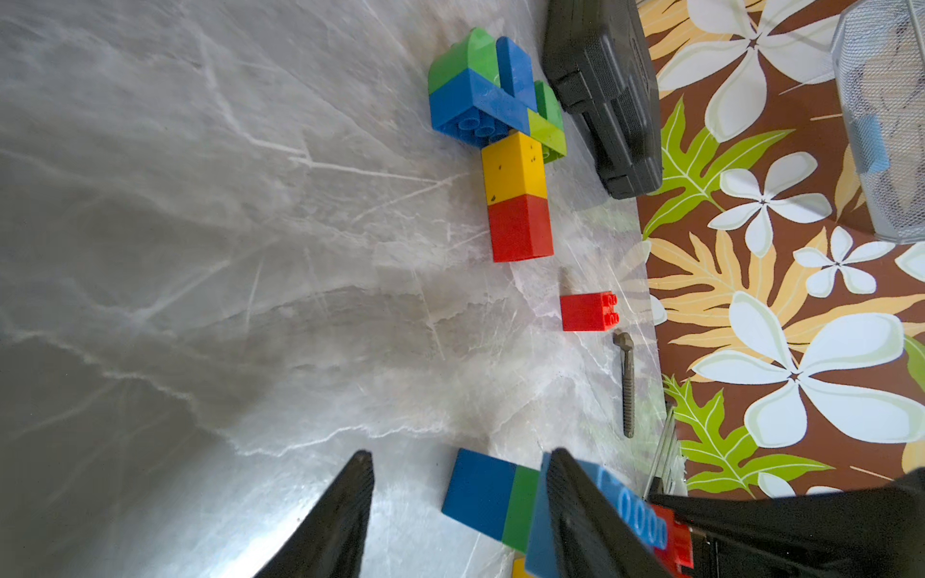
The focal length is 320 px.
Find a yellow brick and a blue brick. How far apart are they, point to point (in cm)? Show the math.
Yellow brick: pixel (512, 159), depth ≈ 21.6 cm
Blue brick: pixel (473, 111), depth ≈ 19.0 cm
Offset in the image plane ≈ 3.2 cm
Depth offset = 21.6 - 19.0 = 2.6 cm
Total distance = √(offset in the image plane² + depth offset²) = √(3.2² + 2.6²) = 4.1 cm
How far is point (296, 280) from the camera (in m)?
0.127
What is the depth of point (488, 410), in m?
0.211
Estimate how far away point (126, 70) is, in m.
0.096
